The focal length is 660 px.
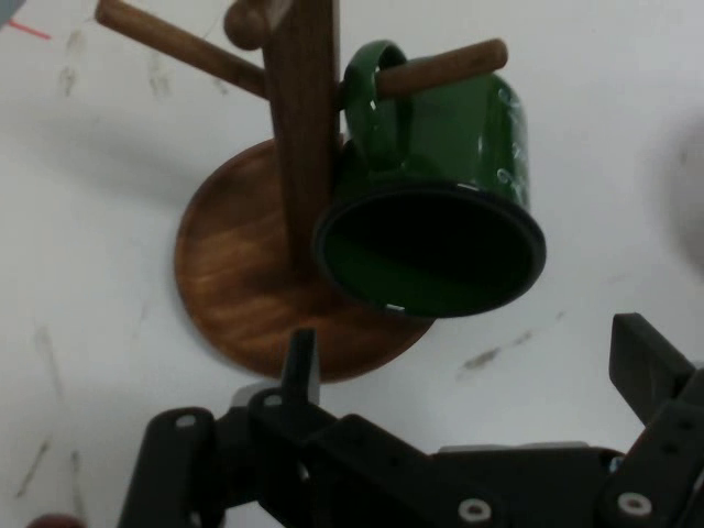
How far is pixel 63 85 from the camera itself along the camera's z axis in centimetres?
42.3

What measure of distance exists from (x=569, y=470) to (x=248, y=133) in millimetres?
340

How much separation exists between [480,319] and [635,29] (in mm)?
246

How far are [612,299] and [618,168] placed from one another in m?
0.089

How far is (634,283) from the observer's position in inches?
14.83

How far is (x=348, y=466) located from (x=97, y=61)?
399mm

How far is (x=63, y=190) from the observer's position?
0.390 metres

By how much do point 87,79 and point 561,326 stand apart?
1.070 ft

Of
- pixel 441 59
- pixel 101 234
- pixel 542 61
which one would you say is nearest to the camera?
pixel 441 59

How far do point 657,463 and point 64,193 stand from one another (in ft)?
1.197

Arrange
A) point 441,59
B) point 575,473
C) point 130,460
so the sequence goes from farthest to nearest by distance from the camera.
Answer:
1. point 130,460
2. point 441,59
3. point 575,473

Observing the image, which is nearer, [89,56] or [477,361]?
[477,361]

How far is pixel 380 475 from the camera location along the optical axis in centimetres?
10.4

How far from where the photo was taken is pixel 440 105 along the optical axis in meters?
0.269

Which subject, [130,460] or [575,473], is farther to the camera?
[130,460]

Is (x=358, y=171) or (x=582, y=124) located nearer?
(x=358, y=171)

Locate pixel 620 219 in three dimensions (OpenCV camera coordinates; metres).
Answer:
(0.158, -0.026, 0.395)

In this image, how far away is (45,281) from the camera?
0.366 meters

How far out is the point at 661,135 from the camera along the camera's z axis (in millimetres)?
421

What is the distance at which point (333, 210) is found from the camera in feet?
0.884

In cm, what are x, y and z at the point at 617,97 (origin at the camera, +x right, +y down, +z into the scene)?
(17.1, -10.7, 43.4)

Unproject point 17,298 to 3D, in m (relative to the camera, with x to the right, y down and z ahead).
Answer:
(-0.180, 0.019, 0.361)

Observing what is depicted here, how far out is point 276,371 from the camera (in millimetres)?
340
